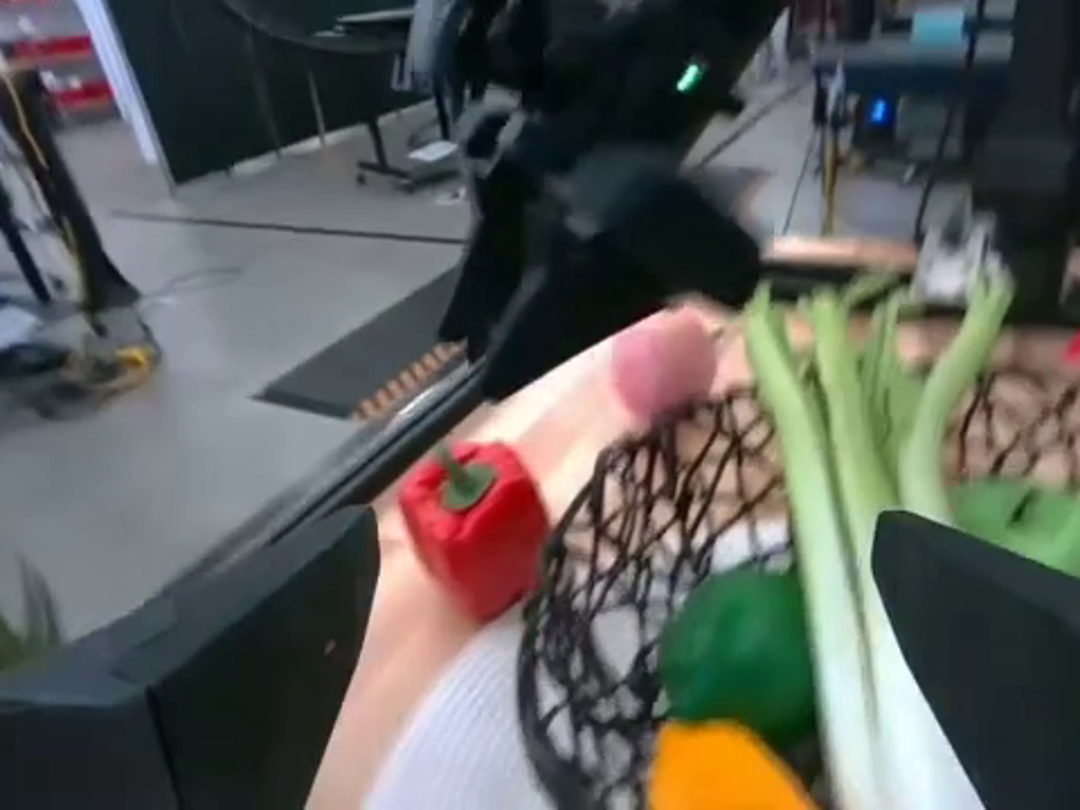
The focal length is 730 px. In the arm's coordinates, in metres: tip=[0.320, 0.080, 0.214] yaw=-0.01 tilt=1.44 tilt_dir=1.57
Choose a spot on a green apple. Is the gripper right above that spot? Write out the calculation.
Green apple: at (1040, 520)
Where the gripper would land: below the picture
Offset right in the picture: about 0.163 m
Offset up in the picture: about 0.137 m
Picture right, in the arm's axes = (cos(yaw), sin(yaw)) = (cos(-0.01), sin(-0.01)) = (1.000, -0.010)
Picture up, in the arm's axes = (-sin(yaw), cos(yaw)) = (0.010, 1.000)
Move = offset right * picture right + offset up * picture up = 0.163 * (1.000, -0.010) + 0.137 * (0.010, 1.000) = (0.164, 0.135) m
Goal = tip + move = (0.320, 0.080) + (0.164, 0.135) = (0.484, 0.215) m
Length of the move = sqrt(0.164^2 + 0.135^2) = 0.212 m
Lined up (within 0.02 m)? 0.212 >= 0.02, so no
